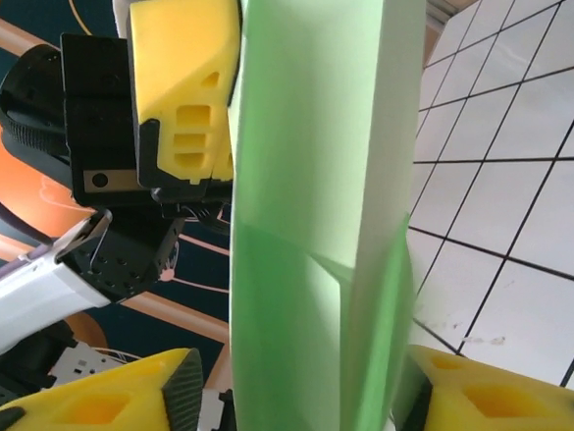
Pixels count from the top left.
Is the distance from the camera to pixel 466,283 greater than the distance to pixel 357,341? Yes or no? yes
In three-dimensional space, how far apart are pixel 466,283 and pixel 526,245? [cm] Round it. Number only. 7
Estimate depth: pixel 430,410. [cm] Round it. Number only. 7
How far from pixel 94,123 is pixel 353,243? [cm] Round it. Number only. 13
Please estimate how far pixel 430,410 lies from pixel 507,1. [cm] Round it. Number only. 66
Please report the distance between the lens and pixel 526,245. [cm] Round it. Number only. 34
